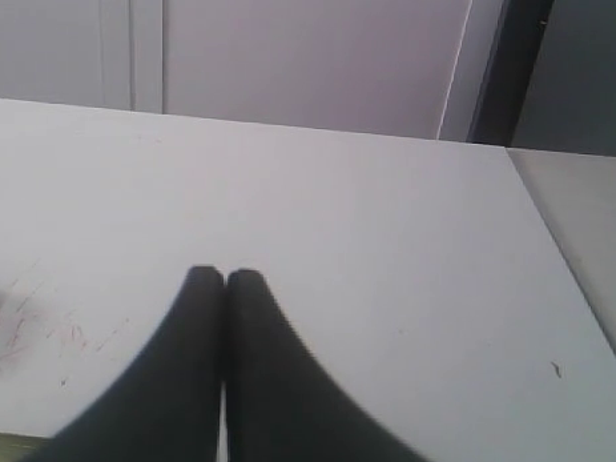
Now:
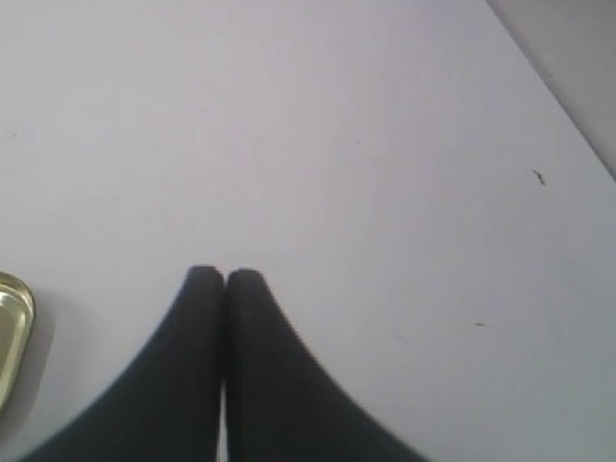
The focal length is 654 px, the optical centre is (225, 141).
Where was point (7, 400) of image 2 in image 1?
out of view
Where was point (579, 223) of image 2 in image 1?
[587, 416]
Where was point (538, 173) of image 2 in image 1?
[555, 365]
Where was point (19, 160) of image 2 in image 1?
[131, 344]
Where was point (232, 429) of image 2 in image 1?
on the gripper
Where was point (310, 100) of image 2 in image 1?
[362, 288]
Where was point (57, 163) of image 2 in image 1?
hidden
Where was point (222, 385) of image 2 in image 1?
on the gripper
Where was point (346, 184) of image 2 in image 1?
[389, 373]
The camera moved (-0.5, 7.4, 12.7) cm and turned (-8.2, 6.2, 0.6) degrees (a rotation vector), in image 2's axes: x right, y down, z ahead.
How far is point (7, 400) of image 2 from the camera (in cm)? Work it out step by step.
In image 1: out of view, so can't triangulate
Estimated depth ≈ 26.5 cm
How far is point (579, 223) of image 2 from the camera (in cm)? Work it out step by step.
In image 1: (587, 416)
Lens distortion: small
Without the rotation = (587, 416) rotated by (8.2, -6.2, -0.6) degrees = (488, 298)
Parallax in x = 488 − 579 = -91 px
Pixels from centre = 488 − 225 = 263 px
Depth = (focal length × move right − pixels from centre × move ahead) ÷ parallax = (654 × (-0.5) − 263 × 12.7) ÷ (-91) = (-327 − 3340.1) ÷ (-91) = -3667.1 ÷ (-91) = 40.3 cm
